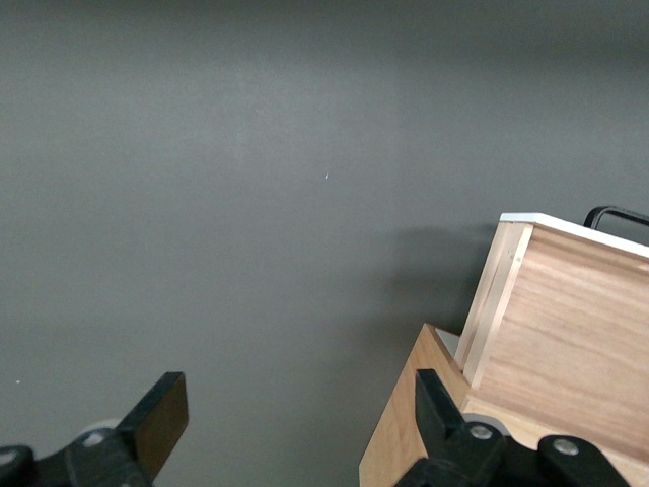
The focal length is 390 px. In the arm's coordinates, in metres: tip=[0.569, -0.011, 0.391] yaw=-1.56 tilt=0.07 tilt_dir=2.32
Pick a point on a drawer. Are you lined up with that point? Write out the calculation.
Drawer: at (568, 335)
Spot straight below the gripper: (336, 252)
Offset right in the picture ~ 0.270 m
Offset up in the picture ~ -0.081 m
Picture right, in the arm's axes = (cos(yaw), sin(yaw)) = (cos(-1.56), sin(-1.56)) = (0.011, -1.000)
Picture up, in the arm's axes = (-sin(yaw), cos(yaw)) = (1.000, 0.011)
Move = offset right * picture right + offset up * picture up = 0.270 * (0.011, -1.000) + (-0.081) * (1.000, 0.011) = (-0.078, -0.271) m
New position = tip + move = (0.569, -0.011) + (-0.078, -0.271) = (0.491, -0.282) m
Length of the move = sqrt((-0.078)**2 + (-0.271)**2) = 0.282 m
Lined up (within 0.02 m)? 0.282 >= 0.02, so no
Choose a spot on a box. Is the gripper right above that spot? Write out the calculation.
Box: at (406, 425)
Spot straight below the gripper: (336, 252)
Offset right in the picture ~ 0.090 m
Offset up in the picture ~ -0.209 m
Picture right, in the arm's axes = (cos(yaw), sin(yaw)) = (cos(-1.56), sin(-1.56)) = (0.011, -1.000)
Picture up, in the arm's axes = (-sin(yaw), cos(yaw)) = (1.000, 0.011)
Move = offset right * picture right + offset up * picture up = 0.090 * (0.011, -1.000) + (-0.209) * (1.000, 0.011) = (-0.208, -0.092) m
New position = tip + move = (0.569, -0.011) + (-0.208, -0.092) = (0.361, -0.103) m
Length of the move = sqrt((-0.208)**2 + (-0.092)**2) = 0.227 m
Lined up (within 0.02 m)? 0.227 >= 0.02, so no
